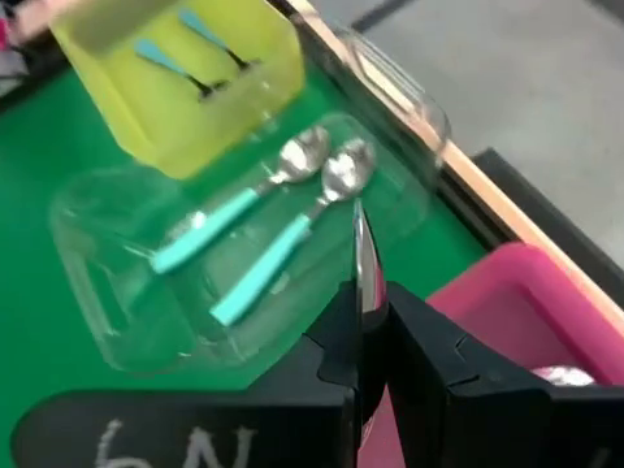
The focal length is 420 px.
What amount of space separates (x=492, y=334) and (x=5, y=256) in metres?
0.480

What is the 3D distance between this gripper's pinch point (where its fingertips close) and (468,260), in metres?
0.238

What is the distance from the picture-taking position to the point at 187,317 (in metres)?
0.372

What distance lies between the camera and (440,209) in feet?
1.128

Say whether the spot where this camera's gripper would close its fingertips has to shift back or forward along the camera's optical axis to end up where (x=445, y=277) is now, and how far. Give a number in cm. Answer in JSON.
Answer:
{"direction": "forward", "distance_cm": 21.4}

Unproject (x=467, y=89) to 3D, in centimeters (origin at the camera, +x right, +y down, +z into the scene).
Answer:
(49.8, -46.4, 131.5)

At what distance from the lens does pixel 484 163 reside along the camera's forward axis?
1208 mm

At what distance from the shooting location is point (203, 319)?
14.47 inches

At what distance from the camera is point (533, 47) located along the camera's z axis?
1.310 metres

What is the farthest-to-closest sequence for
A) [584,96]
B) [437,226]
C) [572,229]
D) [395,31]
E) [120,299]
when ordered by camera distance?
[395,31] > [584,96] > [572,229] > [120,299] > [437,226]

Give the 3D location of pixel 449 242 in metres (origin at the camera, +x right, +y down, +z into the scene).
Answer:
(0.110, 0.007, 0.331)

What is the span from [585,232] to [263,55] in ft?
3.279

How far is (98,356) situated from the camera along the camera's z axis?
0.384 metres

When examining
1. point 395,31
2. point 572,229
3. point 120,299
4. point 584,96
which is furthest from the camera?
point 395,31

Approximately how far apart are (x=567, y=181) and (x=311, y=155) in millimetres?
1036

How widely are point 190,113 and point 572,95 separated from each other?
48.17 inches

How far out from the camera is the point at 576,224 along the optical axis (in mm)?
1076

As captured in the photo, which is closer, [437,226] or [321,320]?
[321,320]

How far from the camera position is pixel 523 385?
5.7 cm

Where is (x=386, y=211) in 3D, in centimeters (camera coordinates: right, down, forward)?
(6.4, -1.9, 35.5)

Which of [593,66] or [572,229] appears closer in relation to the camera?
[572,229]

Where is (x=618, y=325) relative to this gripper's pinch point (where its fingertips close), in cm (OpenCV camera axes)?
(15.7, 3.5, 12.0)

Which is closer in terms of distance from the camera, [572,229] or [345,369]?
[345,369]

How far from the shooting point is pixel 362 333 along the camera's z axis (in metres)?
0.076

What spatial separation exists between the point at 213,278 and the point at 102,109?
19.1 centimetres

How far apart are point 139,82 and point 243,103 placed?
7.27 inches

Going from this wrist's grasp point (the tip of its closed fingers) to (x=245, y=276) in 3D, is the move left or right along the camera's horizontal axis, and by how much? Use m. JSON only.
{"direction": "left", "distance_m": 0.075}
